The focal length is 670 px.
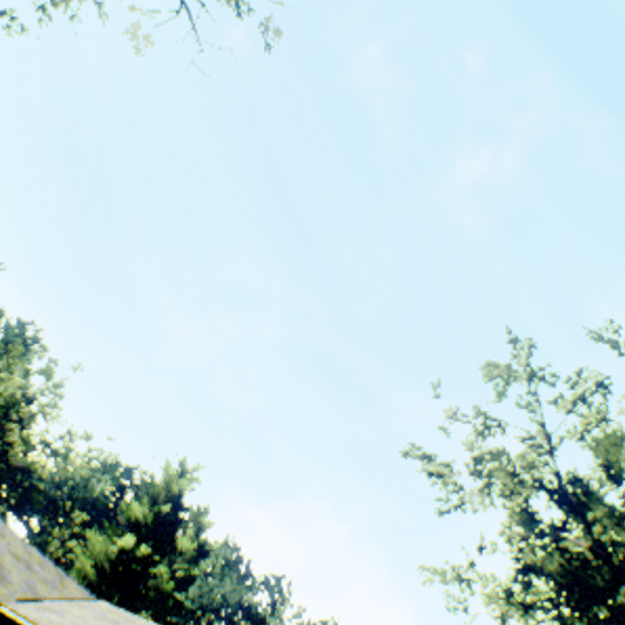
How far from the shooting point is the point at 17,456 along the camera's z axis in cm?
7811

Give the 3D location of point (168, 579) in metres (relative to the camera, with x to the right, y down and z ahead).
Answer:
(-14.66, 25.95, 67.80)

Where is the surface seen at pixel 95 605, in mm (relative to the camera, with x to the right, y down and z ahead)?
(-7957, 10351, 24503)

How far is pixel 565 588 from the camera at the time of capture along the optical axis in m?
24.8

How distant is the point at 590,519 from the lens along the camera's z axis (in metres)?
21.9

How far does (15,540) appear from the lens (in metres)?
24.2

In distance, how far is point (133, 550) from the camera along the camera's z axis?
195 ft

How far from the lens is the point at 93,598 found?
26.4m

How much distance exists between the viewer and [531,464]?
24.9m

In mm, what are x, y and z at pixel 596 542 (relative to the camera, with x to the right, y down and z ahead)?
(8910, 7182, 23243)

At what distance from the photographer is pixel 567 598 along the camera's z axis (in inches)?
951

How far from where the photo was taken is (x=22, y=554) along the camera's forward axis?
23466 millimetres
